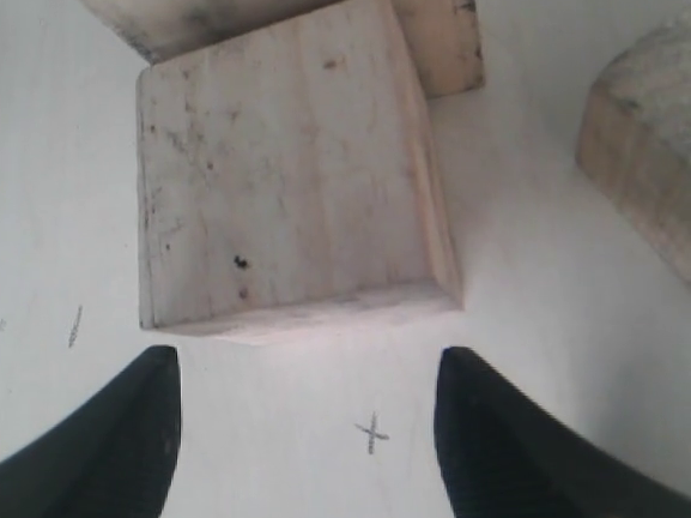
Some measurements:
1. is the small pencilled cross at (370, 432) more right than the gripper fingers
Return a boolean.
true
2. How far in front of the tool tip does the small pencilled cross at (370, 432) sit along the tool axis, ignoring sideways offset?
about 1.0 inches
